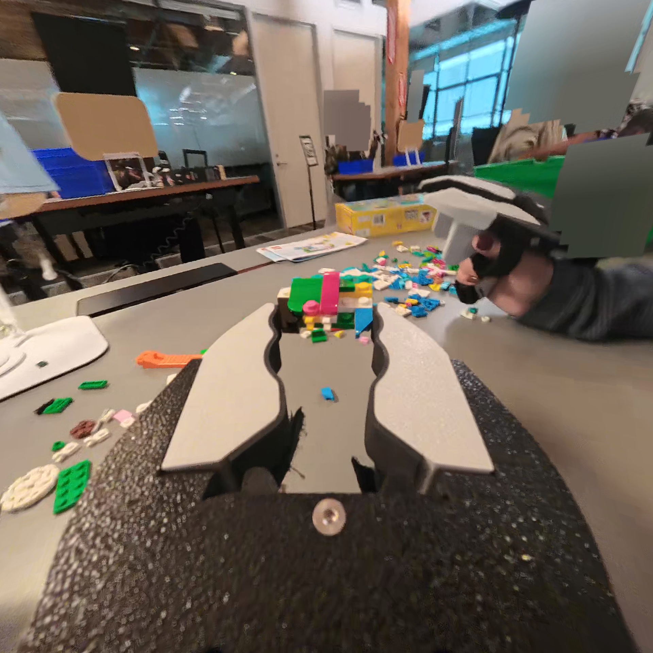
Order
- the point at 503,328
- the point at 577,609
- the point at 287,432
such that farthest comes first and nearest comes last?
the point at 503,328
the point at 287,432
the point at 577,609

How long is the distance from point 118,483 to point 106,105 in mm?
1742

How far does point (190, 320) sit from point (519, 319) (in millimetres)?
397

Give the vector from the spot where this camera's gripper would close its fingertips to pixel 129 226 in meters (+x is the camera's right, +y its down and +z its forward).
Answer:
(-1.069, -0.531, 1.339)

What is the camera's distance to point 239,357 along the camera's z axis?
92mm

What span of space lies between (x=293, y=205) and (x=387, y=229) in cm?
406.9

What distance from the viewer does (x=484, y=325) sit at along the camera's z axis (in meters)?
0.300

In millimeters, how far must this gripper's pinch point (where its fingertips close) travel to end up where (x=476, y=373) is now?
167

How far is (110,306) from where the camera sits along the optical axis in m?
0.439

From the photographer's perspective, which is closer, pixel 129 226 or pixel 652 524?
pixel 652 524

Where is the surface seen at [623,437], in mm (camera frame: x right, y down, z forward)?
(191, 71, 176)

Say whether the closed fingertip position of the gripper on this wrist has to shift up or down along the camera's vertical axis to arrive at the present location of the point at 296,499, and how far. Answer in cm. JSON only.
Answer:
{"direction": "down", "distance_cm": 4.2}

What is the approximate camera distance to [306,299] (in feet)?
0.425

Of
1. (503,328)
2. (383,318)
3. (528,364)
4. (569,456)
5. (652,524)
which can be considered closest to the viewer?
(383,318)

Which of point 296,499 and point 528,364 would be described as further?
point 528,364

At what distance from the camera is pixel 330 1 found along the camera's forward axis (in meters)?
3.553

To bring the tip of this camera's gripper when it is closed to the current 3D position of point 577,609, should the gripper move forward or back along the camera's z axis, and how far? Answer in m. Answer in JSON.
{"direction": "back", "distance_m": 0.101}

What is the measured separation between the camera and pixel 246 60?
3.288 metres

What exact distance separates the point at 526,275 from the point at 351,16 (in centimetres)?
549.6

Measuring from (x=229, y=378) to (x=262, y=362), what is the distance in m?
0.012

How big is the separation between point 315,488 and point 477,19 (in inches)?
258.59

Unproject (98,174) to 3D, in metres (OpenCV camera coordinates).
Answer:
(-1.105, -0.738, 1.329)

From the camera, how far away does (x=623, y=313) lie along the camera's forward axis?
23.8cm

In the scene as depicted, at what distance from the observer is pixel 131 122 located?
1260 mm

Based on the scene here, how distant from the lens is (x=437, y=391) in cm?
8.0

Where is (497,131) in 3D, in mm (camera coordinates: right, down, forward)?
(1199, -1371, 1923)

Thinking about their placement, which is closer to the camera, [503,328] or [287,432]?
[287,432]
